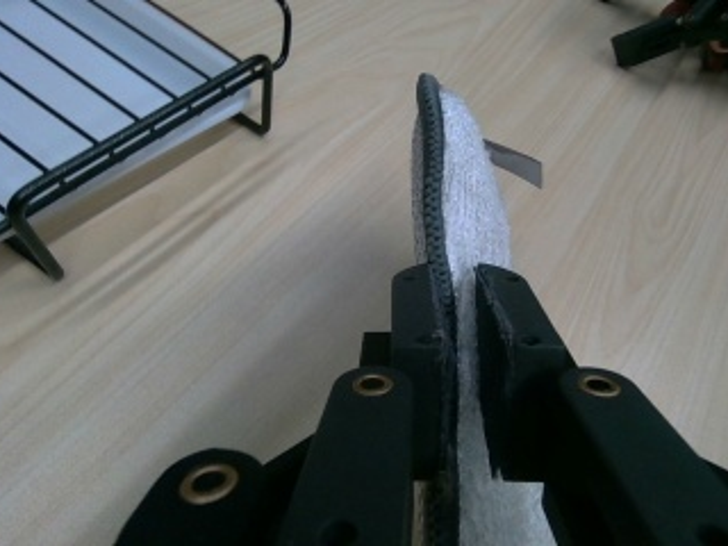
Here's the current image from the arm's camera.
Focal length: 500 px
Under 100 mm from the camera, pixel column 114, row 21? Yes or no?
No

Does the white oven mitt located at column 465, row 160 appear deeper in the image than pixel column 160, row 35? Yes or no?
No

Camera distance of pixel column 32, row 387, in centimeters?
16.5 cm

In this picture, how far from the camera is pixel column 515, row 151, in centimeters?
25.3 cm

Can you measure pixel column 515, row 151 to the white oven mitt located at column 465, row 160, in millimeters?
132 mm

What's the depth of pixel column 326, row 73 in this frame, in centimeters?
27.4 cm

